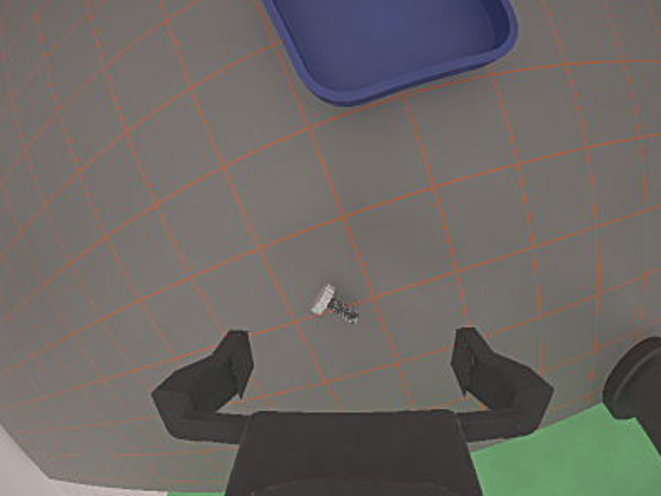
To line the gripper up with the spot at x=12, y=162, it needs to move 28.8 cm left.
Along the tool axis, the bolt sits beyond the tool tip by 4.6 cm.
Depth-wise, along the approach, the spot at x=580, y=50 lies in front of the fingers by 5.1 cm.
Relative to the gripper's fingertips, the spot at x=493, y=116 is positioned 7.9 cm right, 11.3 cm up and 5.4 cm forward.
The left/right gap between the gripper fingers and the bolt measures 1.1 cm left.
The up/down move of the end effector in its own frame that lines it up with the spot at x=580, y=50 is 17.0 cm up.
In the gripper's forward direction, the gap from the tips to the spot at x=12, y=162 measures 6.4 cm.
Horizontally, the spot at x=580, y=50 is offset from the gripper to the right.
